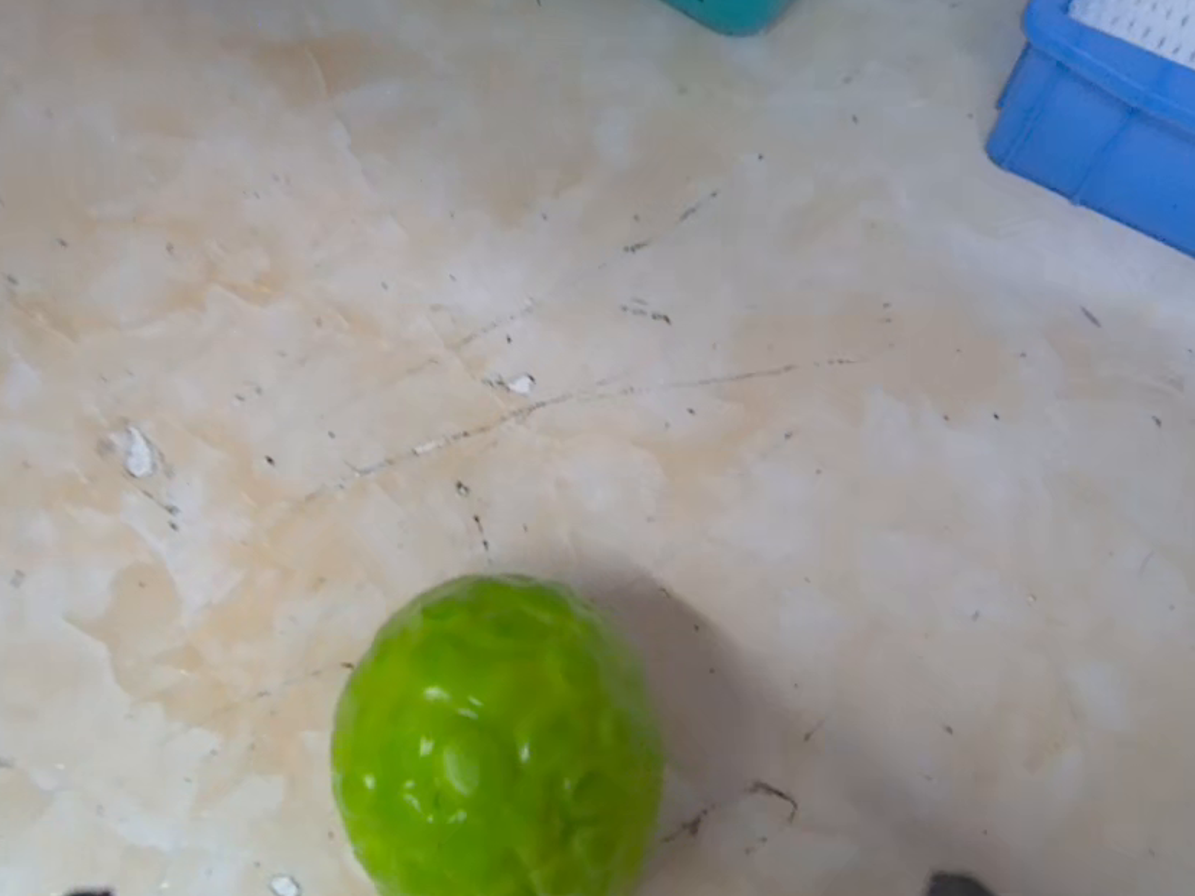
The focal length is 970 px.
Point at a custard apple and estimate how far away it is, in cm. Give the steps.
Pixel: (500, 760)
Edge pixels: (331, 765), (663, 765)
Size in pixels = 663 − 331 = 332 px
Actual size ≈ 7.3 cm
Depth = focal length × actual size / size in pixels = 970 × 7.3 / 332 = 21.3 cm
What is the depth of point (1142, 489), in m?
0.268
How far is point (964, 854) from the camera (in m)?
0.235
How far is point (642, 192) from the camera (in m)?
0.322
